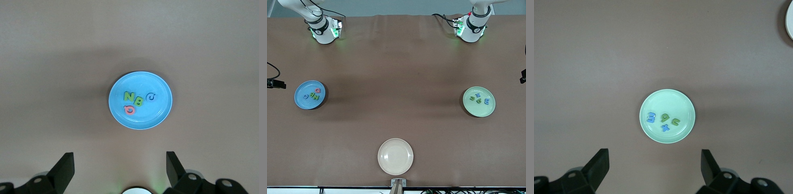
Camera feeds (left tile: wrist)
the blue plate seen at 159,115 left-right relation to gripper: Right.
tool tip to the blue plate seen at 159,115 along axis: 35.2 cm.
